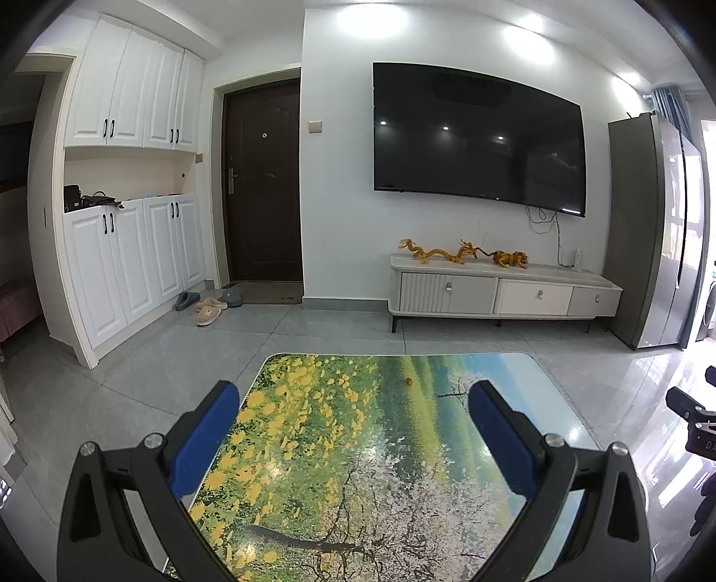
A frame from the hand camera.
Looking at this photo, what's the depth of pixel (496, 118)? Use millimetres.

About 1275 mm

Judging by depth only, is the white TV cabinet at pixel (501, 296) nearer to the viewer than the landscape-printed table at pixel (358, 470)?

Nope

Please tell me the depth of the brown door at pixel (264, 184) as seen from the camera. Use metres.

About 2.260 m

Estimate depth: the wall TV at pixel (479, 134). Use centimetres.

About 134.0 cm

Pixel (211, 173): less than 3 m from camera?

Yep

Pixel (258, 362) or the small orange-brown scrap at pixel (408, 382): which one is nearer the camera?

The small orange-brown scrap at pixel (408, 382)

